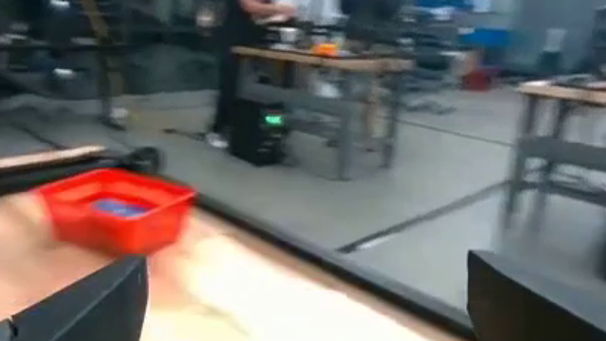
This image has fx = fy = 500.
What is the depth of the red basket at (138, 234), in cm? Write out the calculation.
Physical span ≈ 17.0 cm
Edge pixels: (37, 190), (181, 228)
Span in the image = √((181 − 37)² + (228 − 190)²) = 149 px
Depth = focal length × physical span / span in the image = 500 × 17.0 / 149 = 57.0 cm
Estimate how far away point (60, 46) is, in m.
4.324
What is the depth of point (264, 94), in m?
3.734
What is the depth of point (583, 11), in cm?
460.6
